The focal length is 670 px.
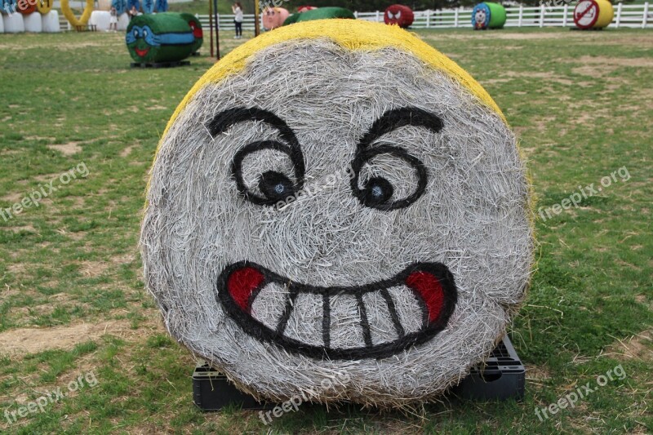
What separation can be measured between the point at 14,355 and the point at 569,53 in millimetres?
18580

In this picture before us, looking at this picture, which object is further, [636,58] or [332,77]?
[636,58]

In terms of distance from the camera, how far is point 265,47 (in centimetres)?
352

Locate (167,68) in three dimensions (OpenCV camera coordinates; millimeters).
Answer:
(-4394, -4112, 18500)

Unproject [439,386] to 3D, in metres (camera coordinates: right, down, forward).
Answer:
(0.62, 0.92, 3.66)

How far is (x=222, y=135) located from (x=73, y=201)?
479 cm

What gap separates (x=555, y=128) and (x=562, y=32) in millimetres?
21031

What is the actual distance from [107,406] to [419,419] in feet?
5.96

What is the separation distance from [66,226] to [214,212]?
402cm

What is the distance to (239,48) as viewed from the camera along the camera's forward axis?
364 centimetres

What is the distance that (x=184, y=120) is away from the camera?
3.54m

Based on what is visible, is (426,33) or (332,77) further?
(426,33)

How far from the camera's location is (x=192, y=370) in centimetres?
431

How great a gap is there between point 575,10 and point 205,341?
101 feet

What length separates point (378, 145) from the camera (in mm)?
3486

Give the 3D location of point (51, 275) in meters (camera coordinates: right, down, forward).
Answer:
(-2.38, 0.50, 5.78)

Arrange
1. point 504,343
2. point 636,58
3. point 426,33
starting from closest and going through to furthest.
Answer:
point 504,343
point 636,58
point 426,33

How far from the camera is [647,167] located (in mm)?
8461

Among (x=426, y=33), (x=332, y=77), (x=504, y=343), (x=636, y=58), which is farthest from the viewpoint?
(x=426, y=33)

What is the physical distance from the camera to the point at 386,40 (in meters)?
3.54

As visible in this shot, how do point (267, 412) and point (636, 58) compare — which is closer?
point (267, 412)

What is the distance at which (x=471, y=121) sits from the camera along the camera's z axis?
3.50 meters

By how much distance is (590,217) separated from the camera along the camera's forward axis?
684cm
